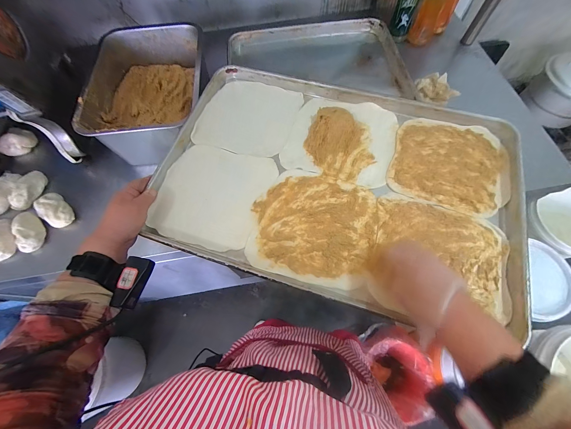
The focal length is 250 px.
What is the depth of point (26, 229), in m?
0.545
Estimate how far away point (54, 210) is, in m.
0.568
